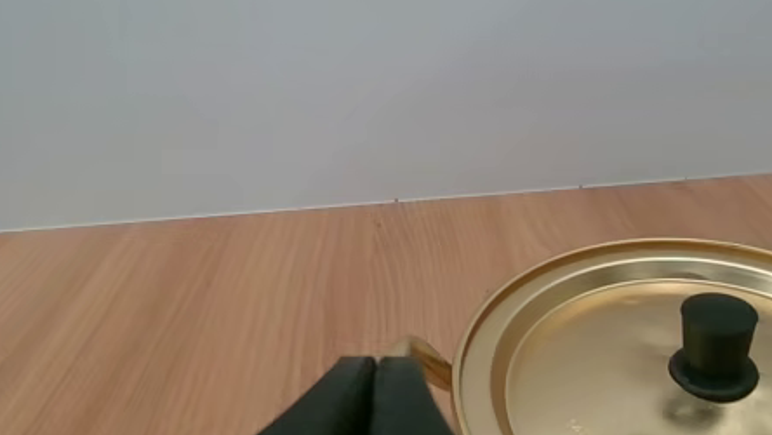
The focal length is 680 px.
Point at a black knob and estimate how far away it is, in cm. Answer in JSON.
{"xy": [712, 366], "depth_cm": 20.8}
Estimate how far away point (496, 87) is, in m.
0.47
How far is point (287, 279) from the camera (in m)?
0.42
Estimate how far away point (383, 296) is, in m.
0.40
